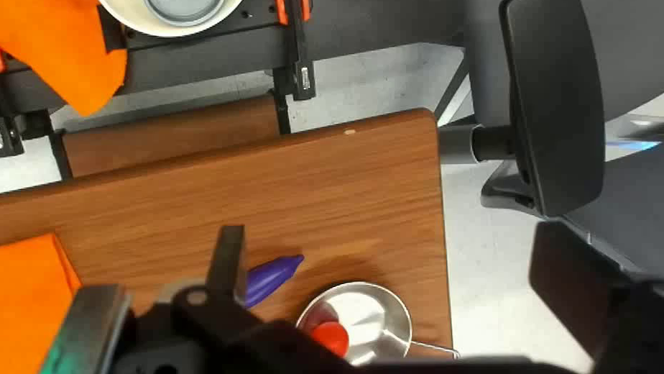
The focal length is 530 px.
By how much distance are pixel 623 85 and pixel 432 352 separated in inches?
20.93

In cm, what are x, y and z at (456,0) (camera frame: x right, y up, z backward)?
(12.3, 18.6, -53.5)

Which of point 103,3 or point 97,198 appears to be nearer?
point 103,3

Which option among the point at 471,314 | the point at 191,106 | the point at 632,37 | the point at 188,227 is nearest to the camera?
the point at 188,227

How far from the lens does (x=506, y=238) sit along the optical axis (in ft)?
5.108

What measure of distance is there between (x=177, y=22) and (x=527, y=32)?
339 mm

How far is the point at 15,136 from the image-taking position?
435 mm

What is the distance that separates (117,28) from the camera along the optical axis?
44.0 cm

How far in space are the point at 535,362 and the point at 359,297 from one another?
50.1 centimetres

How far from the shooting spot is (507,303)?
1.631 metres

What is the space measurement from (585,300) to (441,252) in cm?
47.5

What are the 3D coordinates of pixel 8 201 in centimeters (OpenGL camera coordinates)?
(-29.6, -1.3, -46.5)

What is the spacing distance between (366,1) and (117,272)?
360 mm

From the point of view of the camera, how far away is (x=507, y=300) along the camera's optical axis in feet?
5.343

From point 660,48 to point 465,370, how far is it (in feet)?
3.025

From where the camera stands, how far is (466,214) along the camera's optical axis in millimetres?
1504

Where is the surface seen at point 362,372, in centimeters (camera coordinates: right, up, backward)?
(0.5, -3.1, -8.7)

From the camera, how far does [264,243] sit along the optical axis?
546 mm

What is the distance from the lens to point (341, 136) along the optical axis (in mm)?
533

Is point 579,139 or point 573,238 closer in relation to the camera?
point 573,238

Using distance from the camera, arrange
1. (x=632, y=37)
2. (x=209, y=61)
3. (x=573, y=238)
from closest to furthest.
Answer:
(x=573, y=238) < (x=209, y=61) < (x=632, y=37)

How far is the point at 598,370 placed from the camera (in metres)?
0.088

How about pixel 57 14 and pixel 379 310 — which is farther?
pixel 379 310
